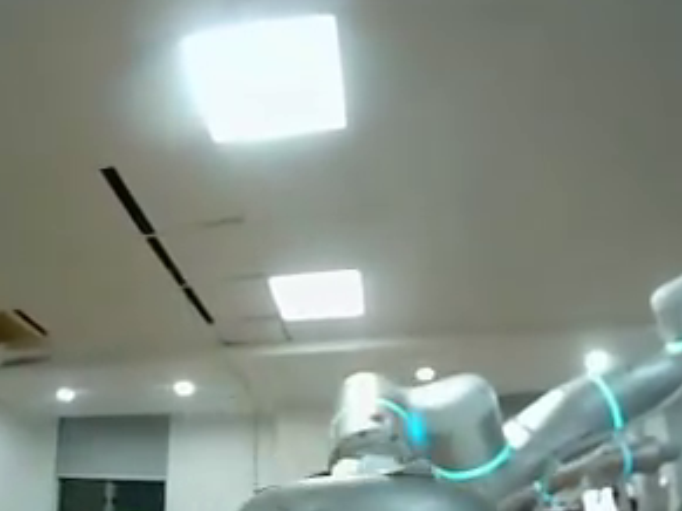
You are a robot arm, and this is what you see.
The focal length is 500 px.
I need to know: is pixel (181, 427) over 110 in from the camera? yes
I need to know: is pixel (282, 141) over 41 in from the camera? yes
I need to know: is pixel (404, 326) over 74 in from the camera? yes
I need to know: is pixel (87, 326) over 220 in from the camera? no
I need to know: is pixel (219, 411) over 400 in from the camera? no
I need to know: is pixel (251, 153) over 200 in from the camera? no
